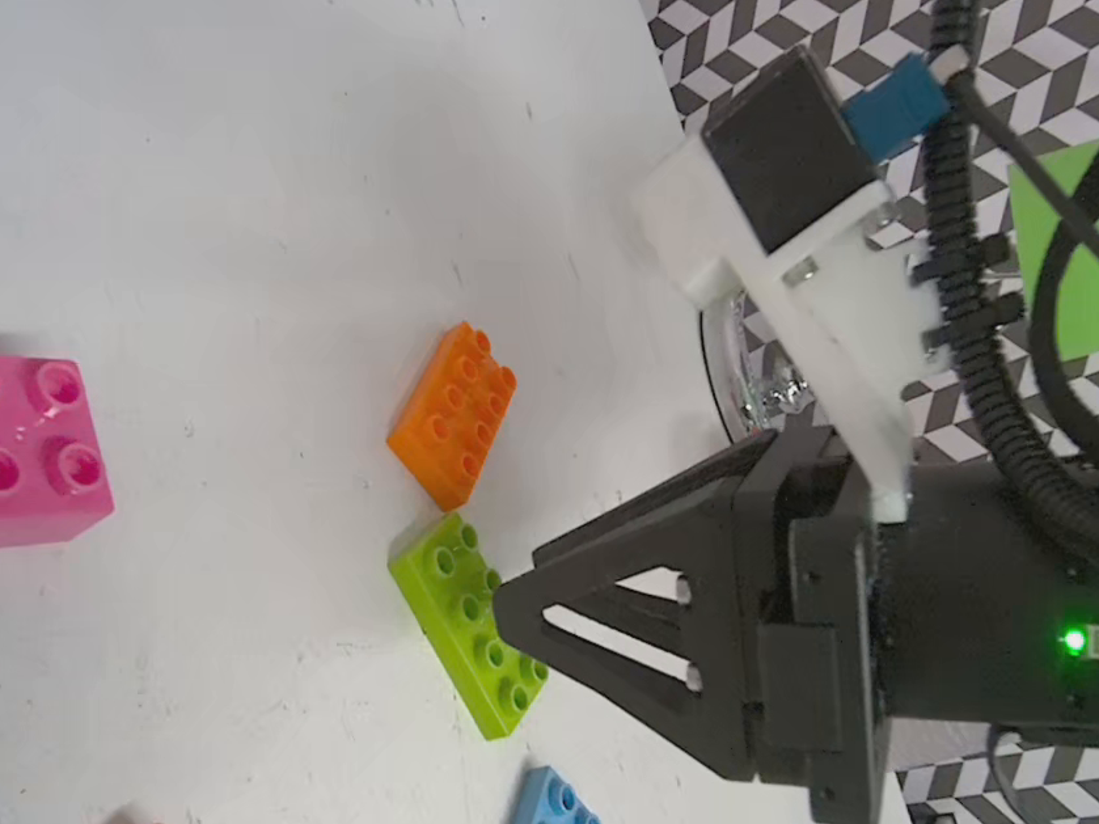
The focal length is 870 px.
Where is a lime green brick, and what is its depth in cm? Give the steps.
Pixel: (442, 574)
Edges: (425, 537), (521, 719)
Size in the image = √((521 - 425)² + (719 - 537)²) = 206 px
True size ≈ 6.2 cm
Depth = focal length × true size / size in the image = 870 × 6.2 / 206 = 26.2 cm
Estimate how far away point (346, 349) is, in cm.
28.0
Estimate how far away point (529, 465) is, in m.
0.34
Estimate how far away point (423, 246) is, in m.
0.33
